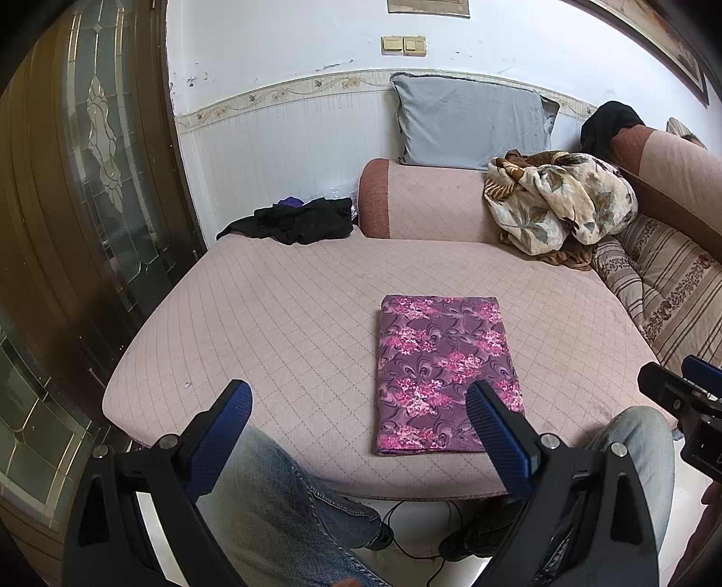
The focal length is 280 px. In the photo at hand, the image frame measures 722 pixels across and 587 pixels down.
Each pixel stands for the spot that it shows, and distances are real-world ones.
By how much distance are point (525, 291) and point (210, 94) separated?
1368 mm

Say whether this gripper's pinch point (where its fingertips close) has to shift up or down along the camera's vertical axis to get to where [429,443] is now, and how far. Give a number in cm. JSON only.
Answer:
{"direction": "down", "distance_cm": 14.8}

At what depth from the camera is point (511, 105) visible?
0.68 meters

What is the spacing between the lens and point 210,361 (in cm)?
46.5

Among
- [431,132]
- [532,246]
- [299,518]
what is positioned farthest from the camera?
[431,132]

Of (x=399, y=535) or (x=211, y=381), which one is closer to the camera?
(x=211, y=381)

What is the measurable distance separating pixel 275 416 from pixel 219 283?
1.458 feet

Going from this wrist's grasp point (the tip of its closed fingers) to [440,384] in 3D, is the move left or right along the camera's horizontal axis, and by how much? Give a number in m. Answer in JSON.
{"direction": "right", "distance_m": 0.125}

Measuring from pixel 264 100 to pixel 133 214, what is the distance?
0.68m

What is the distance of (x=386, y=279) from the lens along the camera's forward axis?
660mm

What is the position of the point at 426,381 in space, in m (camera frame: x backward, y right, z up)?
(-0.397, 0.105, -0.118)

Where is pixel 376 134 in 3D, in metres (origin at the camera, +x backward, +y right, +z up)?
(-0.920, 0.073, 0.641)

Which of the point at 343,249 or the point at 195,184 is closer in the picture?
the point at 343,249

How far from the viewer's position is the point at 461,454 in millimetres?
315

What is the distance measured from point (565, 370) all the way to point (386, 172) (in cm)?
77.4

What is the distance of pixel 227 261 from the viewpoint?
766 millimetres

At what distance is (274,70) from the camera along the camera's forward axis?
0.77 meters

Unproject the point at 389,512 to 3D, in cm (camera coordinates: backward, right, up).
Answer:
(-56.3, 8.3, -53.6)

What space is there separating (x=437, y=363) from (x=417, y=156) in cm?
74.2

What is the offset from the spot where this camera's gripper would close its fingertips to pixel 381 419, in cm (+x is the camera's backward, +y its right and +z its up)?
(-22.4, 3.3, -12.4)

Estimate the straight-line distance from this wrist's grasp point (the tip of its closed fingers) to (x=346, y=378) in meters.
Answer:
0.32

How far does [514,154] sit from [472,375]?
76.8 cm

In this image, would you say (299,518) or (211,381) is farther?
(211,381)

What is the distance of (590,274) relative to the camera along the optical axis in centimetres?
62.2

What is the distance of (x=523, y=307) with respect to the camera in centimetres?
54.2

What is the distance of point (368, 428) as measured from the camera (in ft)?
1.19

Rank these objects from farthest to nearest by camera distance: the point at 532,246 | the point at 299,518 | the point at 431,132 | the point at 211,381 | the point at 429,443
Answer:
the point at 431,132 → the point at 532,246 → the point at 211,381 → the point at 429,443 → the point at 299,518
